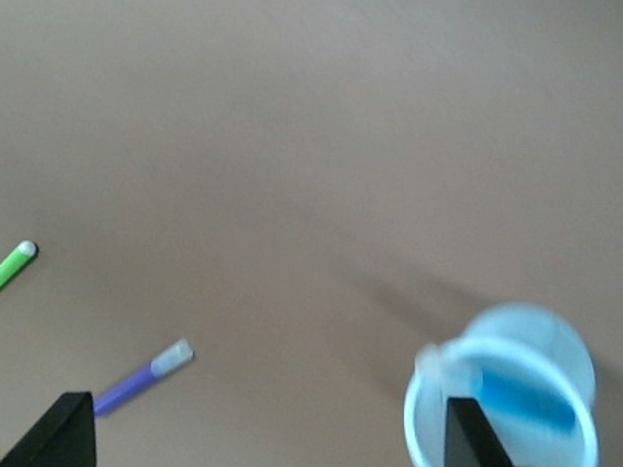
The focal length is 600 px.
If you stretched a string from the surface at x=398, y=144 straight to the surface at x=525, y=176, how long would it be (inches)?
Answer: 3.3 inches
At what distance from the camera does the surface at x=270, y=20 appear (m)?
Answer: 0.426 metres
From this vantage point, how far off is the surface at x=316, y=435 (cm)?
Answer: 44.4 centimetres
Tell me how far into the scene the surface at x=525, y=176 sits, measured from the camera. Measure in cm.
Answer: 35.8 centimetres
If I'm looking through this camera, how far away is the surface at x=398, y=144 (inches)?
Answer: 15.5 inches
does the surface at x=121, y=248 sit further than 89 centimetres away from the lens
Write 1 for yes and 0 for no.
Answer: 0
